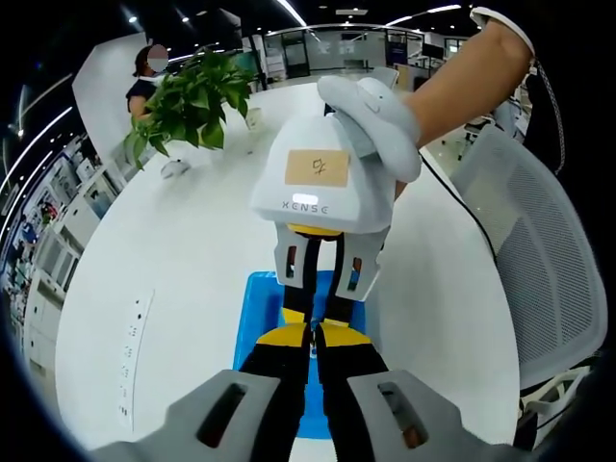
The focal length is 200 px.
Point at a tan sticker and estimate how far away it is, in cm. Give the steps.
Position in the image: (311, 167)
Edges: (286, 165), (347, 169)
Apparent size = sqrt((347 - 286)^2 + (169 - 165)^2) = 61 px
True size ≈ 2.4 cm
Distance from the camera = focal length * true size / apparent size = 200 * 2.4 / 61 = 7.9 cm
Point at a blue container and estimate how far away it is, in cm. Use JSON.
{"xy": [262, 310], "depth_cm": 22.2}
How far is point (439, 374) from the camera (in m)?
0.153
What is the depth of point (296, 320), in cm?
16.4
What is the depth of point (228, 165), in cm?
50.4
